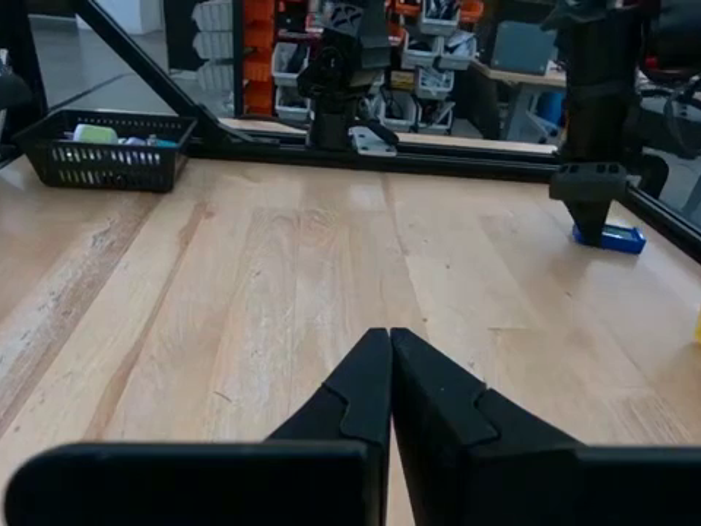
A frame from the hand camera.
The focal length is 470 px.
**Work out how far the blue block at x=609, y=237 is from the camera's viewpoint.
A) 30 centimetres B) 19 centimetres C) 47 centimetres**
C)

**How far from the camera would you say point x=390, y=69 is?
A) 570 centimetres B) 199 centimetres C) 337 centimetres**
B)

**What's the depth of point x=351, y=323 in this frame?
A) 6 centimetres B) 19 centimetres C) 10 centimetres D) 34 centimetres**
D)

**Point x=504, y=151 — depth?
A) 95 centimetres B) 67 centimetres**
B)

